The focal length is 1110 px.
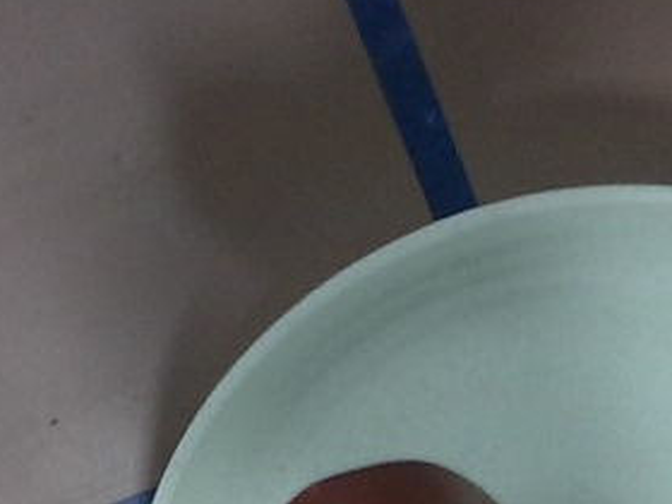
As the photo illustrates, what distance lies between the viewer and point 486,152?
23.4cm

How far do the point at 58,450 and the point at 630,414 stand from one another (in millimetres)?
129

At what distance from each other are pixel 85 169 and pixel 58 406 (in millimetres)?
54

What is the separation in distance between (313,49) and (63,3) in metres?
0.050

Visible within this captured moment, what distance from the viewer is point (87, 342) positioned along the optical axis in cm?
23.9

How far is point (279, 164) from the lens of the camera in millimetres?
232

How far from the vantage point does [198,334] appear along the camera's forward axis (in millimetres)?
241

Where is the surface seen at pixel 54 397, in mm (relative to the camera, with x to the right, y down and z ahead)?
(-62, 32, 242)

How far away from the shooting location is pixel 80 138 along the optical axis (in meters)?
0.227

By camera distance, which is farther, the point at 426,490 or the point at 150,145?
the point at 150,145

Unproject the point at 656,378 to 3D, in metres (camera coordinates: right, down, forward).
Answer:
(0.071, 0.028, 0.248)

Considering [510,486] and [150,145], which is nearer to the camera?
[150,145]

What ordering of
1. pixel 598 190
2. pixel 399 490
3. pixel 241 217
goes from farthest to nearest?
pixel 241 217
pixel 598 190
pixel 399 490

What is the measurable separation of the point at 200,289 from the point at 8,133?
5.1cm

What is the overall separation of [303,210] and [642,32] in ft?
0.254

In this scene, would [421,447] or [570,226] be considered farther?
[421,447]

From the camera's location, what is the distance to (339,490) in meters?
0.155

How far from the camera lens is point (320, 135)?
0.231 meters

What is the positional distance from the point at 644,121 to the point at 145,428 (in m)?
0.126

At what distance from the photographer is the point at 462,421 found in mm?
247

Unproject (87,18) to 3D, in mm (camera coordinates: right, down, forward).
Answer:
(-49, -46, 221)

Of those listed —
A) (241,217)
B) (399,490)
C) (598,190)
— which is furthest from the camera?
(241,217)

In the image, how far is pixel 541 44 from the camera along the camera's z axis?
22.9 cm
